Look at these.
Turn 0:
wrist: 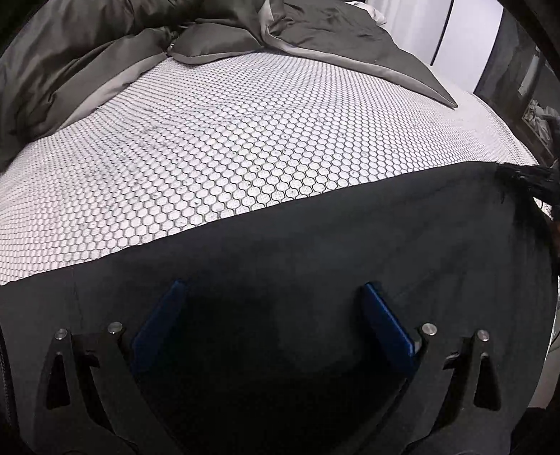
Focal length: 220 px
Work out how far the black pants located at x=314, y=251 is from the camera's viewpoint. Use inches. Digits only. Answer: 5.3
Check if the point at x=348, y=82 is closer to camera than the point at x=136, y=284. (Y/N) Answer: N.
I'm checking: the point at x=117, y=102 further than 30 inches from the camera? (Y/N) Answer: N.
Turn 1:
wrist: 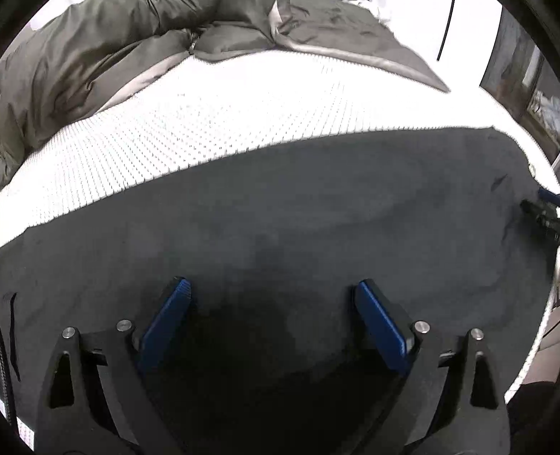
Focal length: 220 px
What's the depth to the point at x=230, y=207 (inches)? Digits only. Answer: 6.4
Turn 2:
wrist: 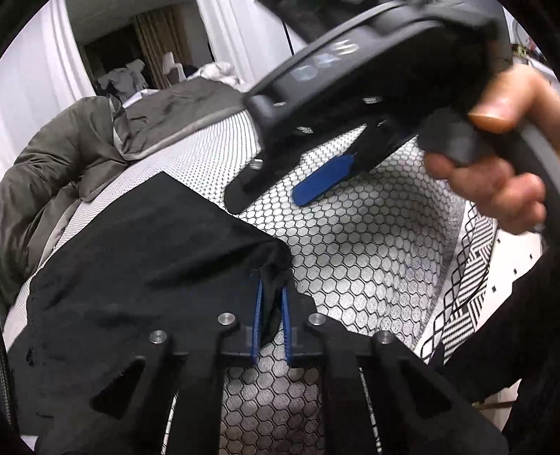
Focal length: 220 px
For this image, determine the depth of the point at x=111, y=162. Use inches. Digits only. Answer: 20.3
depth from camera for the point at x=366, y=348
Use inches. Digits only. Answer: 2.5
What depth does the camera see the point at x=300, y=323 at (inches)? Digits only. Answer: 3.2
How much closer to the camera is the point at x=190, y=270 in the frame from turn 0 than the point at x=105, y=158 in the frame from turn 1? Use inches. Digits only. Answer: 4.2
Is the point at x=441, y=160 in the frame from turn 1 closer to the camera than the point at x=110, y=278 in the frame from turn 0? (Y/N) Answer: N.
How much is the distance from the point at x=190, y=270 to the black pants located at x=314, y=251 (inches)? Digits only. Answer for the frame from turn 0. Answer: 3.0
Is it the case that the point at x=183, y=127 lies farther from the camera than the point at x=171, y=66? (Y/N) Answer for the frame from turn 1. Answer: N.
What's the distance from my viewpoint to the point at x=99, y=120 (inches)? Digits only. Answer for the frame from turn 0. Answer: 9.1
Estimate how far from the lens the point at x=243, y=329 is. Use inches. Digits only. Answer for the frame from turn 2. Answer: 3.0
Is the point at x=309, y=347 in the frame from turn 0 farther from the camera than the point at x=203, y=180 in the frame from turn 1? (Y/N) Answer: N.
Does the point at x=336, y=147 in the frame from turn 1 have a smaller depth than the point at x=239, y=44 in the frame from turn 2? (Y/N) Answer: Y.
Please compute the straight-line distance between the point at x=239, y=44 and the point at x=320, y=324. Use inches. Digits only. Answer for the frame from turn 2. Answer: 97.6
